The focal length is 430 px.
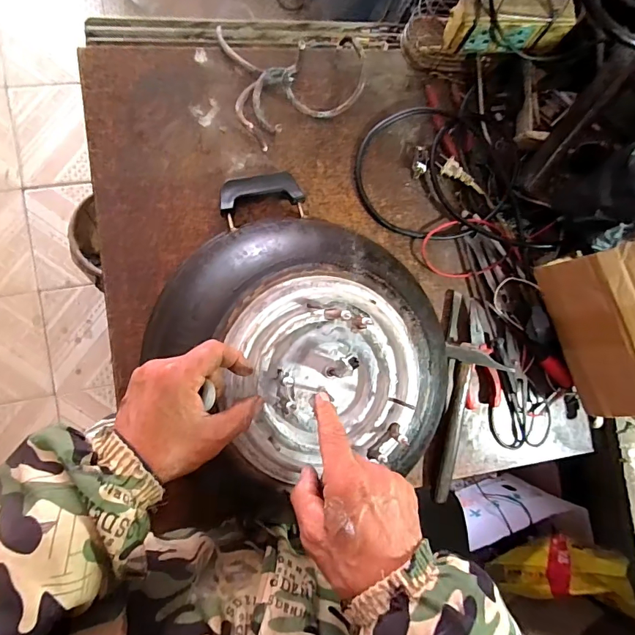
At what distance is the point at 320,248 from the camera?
16.83 inches

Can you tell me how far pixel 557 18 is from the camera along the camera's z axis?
1.548ft

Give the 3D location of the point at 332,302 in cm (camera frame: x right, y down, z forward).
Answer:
(1.4, -1.4, 41.0)

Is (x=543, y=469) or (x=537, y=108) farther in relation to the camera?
(x=543, y=469)

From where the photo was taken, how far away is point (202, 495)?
0.53 metres

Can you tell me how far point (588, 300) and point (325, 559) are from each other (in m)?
0.42

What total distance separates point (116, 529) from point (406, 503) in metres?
0.20

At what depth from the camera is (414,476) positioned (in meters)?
0.57

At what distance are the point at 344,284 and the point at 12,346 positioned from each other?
1.11 meters

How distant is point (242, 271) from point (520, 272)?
400 mm

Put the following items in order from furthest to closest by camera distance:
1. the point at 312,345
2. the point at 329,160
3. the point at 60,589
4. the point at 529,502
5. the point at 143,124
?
the point at 529,502, the point at 329,160, the point at 143,124, the point at 312,345, the point at 60,589

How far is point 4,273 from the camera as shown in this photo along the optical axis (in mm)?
1131

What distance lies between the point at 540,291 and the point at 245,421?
0.43 metres

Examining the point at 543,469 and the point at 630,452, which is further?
the point at 543,469

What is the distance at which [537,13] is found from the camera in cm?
46.8

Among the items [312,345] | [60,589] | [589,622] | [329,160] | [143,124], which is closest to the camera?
[60,589]

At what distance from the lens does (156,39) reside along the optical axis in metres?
0.53

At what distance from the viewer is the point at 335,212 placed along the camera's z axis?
557mm

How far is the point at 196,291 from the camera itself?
1.379 feet

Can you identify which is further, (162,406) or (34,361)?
(34,361)

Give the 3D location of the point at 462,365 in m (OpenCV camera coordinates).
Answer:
(0.190, 0.062, 0.566)

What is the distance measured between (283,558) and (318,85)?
553 millimetres

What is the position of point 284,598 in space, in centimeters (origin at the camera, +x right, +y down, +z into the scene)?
(-2.7, 22.6, 35.0)
